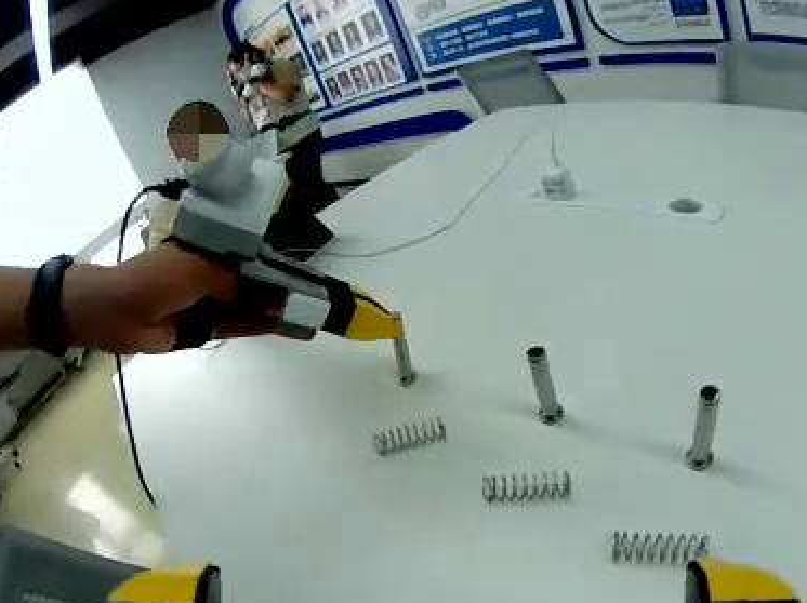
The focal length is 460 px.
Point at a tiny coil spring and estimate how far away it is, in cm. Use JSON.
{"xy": [511, 485], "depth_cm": 26.4}
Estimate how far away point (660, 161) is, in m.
0.574
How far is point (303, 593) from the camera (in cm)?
24.4
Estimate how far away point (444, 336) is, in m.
0.406
